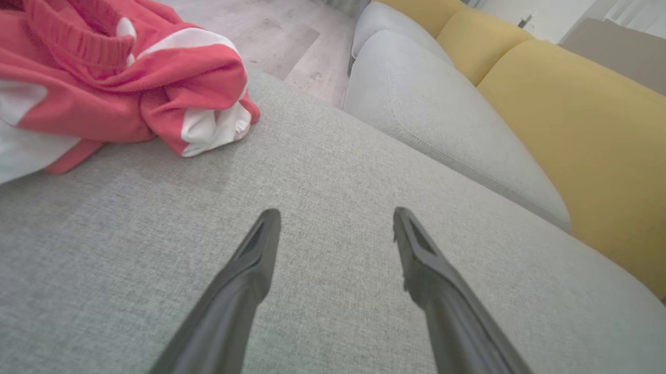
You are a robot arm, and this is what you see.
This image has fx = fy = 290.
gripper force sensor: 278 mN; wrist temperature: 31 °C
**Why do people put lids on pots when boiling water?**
A lid traps heat, so the water boils faster.

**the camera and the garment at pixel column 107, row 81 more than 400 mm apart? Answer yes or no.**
no

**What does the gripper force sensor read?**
The gripper force sensor reads 278 mN.

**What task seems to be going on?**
The gripper seems to be about to pick up or tidy a piece of clothing left on the sofa.

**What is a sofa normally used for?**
Sitting and relaxing

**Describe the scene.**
A gripper with two dark fingers is held over a light grey upholstered surface. A crumpled red and white garment lies at the upper left. Behind it are a grey sofa seat with yellow back cushions and a pale wood-look floor.

